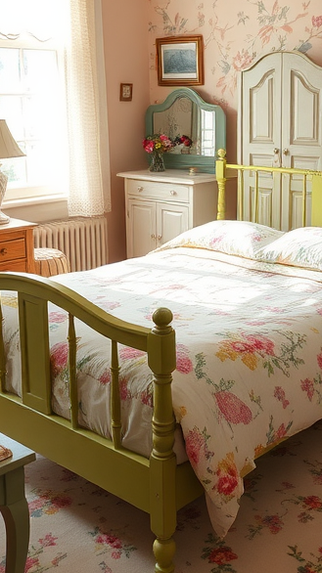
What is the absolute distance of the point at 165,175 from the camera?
4666 mm

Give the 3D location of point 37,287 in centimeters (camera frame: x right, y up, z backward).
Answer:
(-41, 0, -235)

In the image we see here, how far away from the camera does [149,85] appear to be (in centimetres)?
512

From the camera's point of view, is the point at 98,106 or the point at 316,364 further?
the point at 98,106

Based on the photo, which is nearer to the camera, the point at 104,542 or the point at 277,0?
the point at 104,542

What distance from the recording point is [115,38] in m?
4.78

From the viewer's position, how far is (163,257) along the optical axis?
12.2ft

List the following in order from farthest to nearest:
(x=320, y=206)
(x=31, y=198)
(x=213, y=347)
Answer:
(x=31, y=198) → (x=320, y=206) → (x=213, y=347)

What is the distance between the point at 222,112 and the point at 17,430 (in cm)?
270

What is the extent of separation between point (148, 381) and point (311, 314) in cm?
87

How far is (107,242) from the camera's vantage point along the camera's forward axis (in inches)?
196

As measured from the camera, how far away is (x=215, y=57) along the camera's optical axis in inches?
180

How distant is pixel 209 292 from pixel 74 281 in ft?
2.10

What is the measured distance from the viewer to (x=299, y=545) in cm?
227

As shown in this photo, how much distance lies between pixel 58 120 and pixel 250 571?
3.22m

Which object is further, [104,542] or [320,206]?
[320,206]

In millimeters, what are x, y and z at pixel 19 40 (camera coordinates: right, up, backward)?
(-888, 1535, -4257)

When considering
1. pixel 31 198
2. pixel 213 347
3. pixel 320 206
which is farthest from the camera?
pixel 31 198

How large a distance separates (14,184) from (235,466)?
9.38ft

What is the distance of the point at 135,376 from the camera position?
213 centimetres

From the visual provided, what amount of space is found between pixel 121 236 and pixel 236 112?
125 centimetres

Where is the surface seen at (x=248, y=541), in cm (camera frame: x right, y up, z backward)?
(28, -81, -231)

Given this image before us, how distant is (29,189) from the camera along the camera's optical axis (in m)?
4.53
